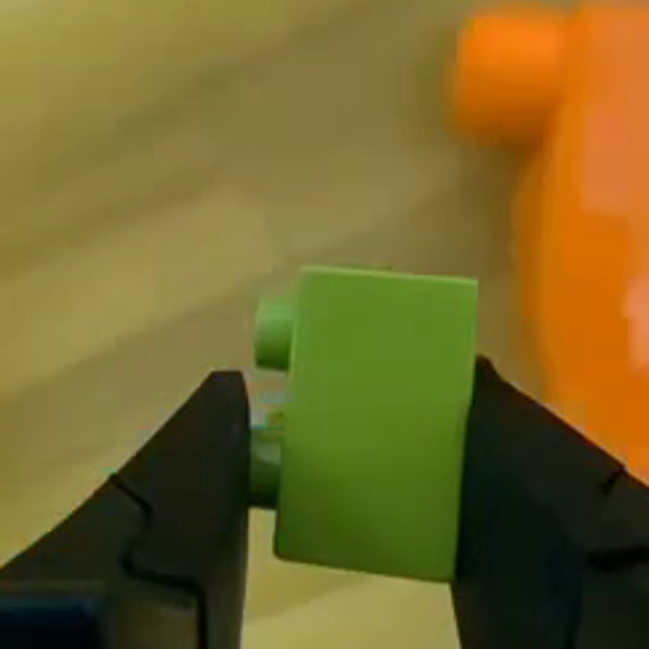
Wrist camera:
**For someone facing the camera, would it be right to tell them the orange block at 631,78 is on their right compared to the green block at 369,332?**
No

**Does the orange block at 631,78 appear somewhere other than left of the photo's centre?**
Yes

